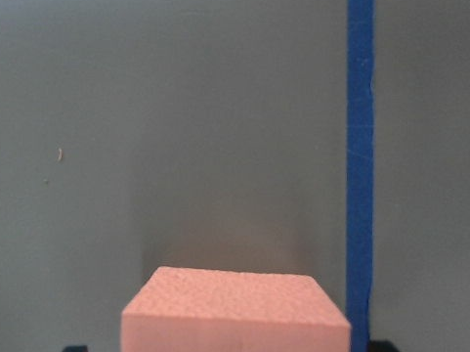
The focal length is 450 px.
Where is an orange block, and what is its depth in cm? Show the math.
Pixel: (224, 347)
Edges: (121, 345), (349, 345)
Span in pixels = 349 - 121 = 228 px
Physical span ≈ 5.9 cm
Distance from the camera = focal length · physical span / span in pixels = 450 · 5.9 / 228 = 11.6 cm
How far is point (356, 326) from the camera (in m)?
0.172
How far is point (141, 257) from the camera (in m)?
0.179
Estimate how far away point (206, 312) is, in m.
0.123
